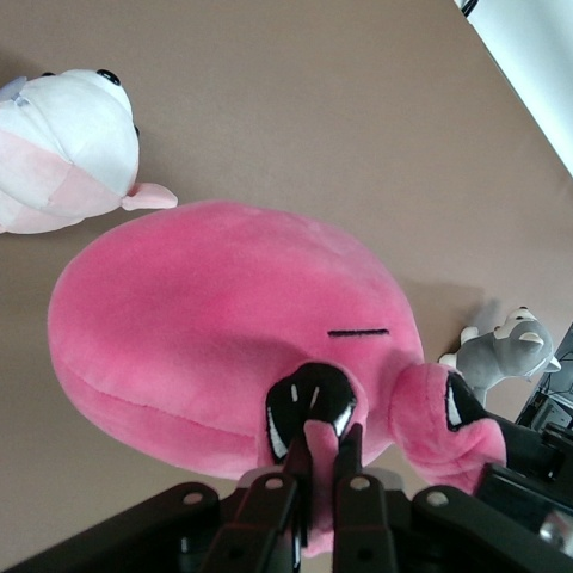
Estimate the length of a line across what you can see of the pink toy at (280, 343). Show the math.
Real size ≈ 15.5 cm
Opposite edges: (48, 330), (421, 351)
Apparent size = √((421 − 48)² + (351 − 330)²) = 374 px
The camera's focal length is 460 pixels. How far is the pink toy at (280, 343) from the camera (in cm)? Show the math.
Depth = focal length × real size / apparent size = 460 × 15.5 / 374 = 19.1 cm
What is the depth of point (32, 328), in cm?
46.4
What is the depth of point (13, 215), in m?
0.38
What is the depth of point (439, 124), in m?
0.70
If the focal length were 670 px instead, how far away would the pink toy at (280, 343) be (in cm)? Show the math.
Depth = focal length × real size / apparent size = 670 × 15.5 / 374 = 27.8 cm
